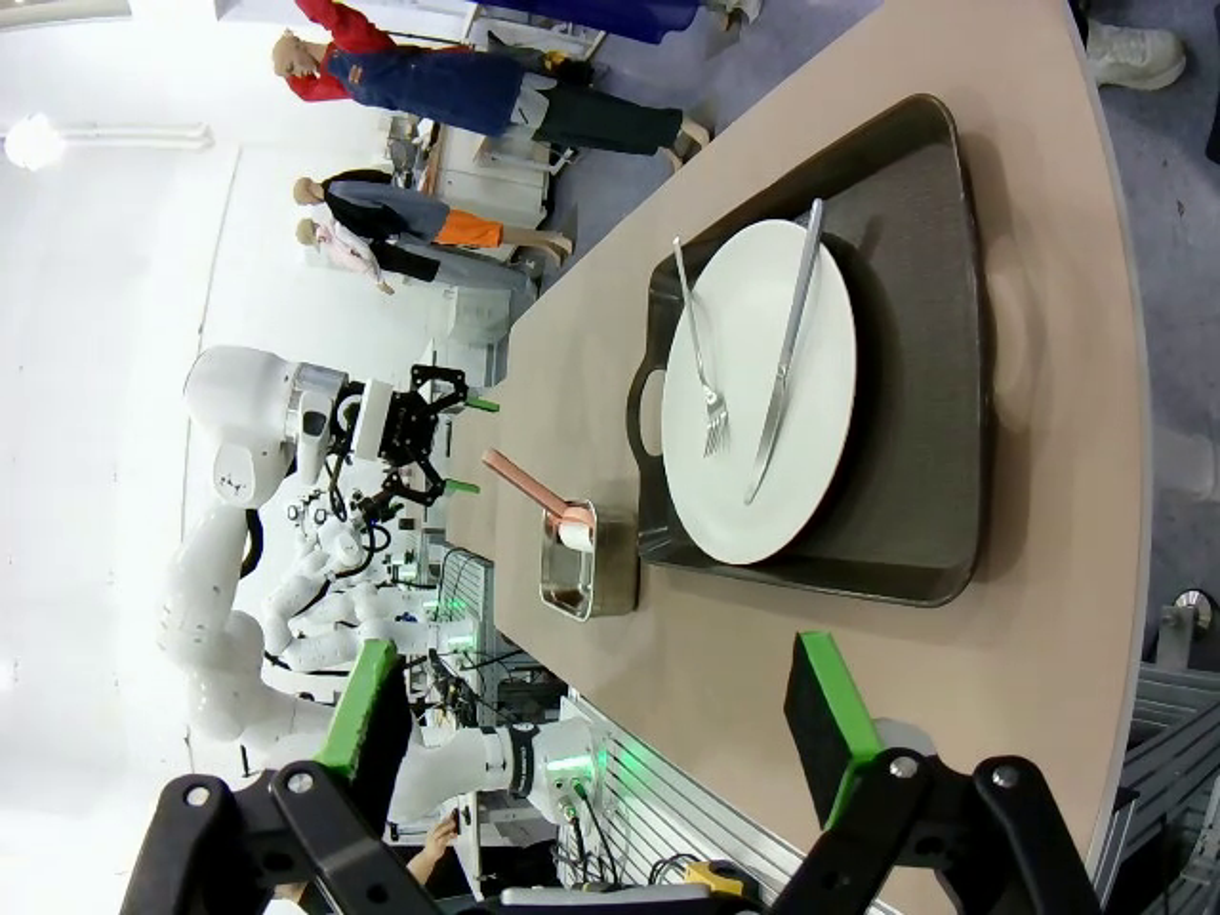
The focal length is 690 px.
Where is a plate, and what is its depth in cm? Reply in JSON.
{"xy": [744, 290], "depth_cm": 53.0}
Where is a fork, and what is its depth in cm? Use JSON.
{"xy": [717, 410], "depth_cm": 55.7}
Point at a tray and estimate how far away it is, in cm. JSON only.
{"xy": [891, 534], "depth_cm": 38.7}
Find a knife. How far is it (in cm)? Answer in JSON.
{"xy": [772, 420], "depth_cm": 48.1}
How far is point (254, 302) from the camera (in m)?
5.00
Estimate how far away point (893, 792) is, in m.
0.09
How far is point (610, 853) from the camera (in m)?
1.05
